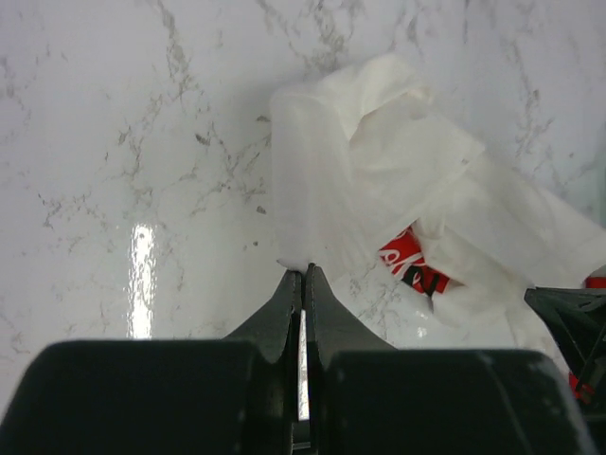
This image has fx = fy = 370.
The point at (383, 320) is how far from the camera? Use meters. Leave out the unit.
Answer:
0.41
The point at (163, 400) is how far from the camera? Use meters. Leave out the unit.
Answer:
0.03
The point at (392, 173) is how far from the camera? Use meters. Leave out the unit.
Answer:
0.35
The point at (590, 373) is how far from the camera? Use meters. Leave out the unit.
Answer:
0.24
The point at (518, 84) is how far from the camera? Use meters. Leave out the unit.
Answer:
0.46
The point at (160, 69) is how far from the camera? Use meters. Leave out the unit.
Answer:
0.35
